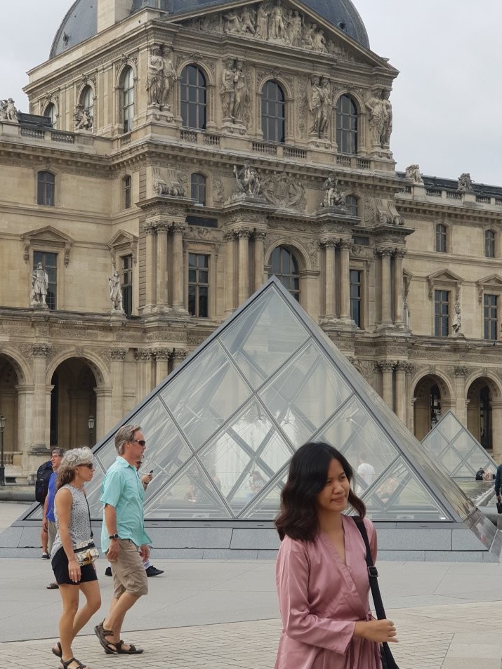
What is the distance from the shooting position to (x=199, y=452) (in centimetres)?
1967

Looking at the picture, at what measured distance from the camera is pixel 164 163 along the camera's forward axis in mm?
53766

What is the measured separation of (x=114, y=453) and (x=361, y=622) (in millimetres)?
15735

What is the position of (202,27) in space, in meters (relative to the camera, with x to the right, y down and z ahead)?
(-2.10, -13.34, 55.22)

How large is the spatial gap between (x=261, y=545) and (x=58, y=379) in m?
37.7

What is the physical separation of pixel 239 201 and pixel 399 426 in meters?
34.4

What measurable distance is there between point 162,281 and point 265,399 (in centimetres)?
3332

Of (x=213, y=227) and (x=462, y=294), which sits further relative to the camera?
(x=462, y=294)

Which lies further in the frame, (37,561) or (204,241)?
(204,241)

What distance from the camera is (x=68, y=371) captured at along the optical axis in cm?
5561

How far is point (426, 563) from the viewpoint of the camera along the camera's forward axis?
17807 mm

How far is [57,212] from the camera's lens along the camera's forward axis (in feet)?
181

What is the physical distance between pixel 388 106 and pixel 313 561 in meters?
57.2

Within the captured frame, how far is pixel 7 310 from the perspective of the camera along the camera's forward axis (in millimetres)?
49791

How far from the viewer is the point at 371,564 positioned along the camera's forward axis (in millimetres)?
5216

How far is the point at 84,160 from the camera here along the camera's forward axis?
5548cm

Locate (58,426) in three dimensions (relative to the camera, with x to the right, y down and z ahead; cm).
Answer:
(-826, 395, 5466)

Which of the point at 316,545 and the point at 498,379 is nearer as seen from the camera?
the point at 316,545

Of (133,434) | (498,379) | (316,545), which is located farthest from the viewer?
(498,379)

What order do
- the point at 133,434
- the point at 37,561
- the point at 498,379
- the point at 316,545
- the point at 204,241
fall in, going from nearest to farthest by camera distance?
the point at 316,545, the point at 133,434, the point at 37,561, the point at 204,241, the point at 498,379

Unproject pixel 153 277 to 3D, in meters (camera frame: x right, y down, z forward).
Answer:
(-4.08, -2.38, 53.23)

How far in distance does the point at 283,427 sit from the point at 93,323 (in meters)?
32.9

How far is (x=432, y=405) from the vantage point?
6682 centimetres
